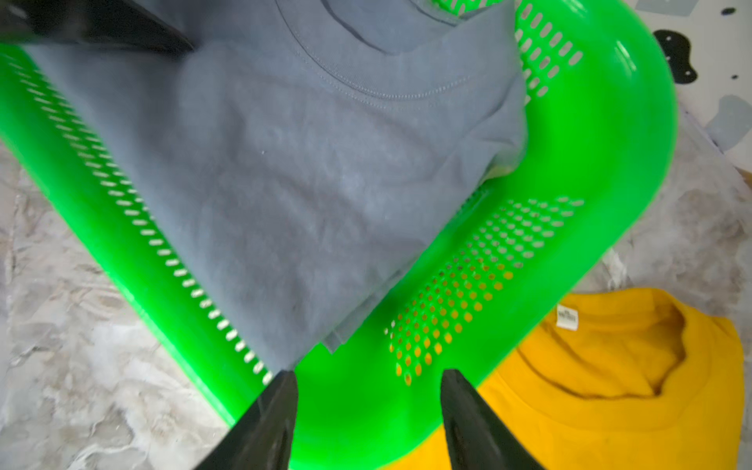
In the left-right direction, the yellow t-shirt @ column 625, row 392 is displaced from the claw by seven inches right.
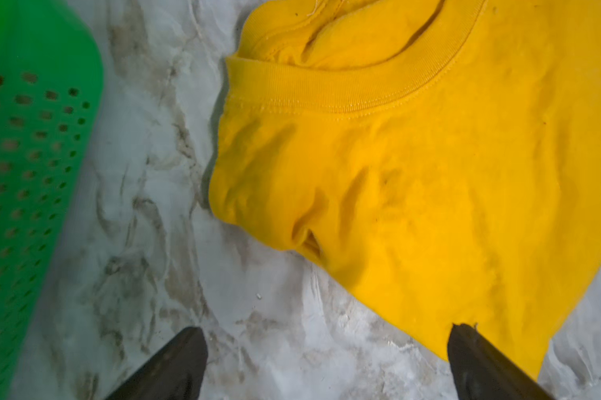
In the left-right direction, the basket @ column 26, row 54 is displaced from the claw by four inches left.
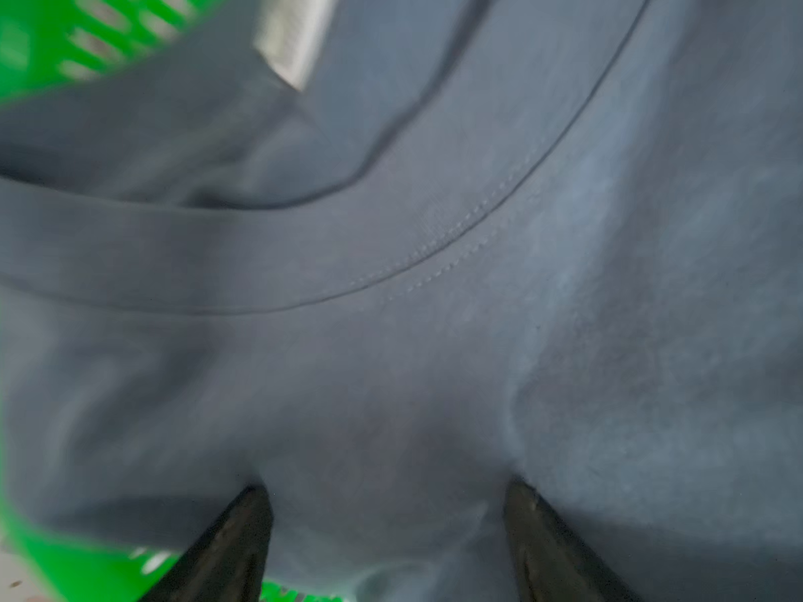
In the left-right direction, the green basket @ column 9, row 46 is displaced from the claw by three inches left.
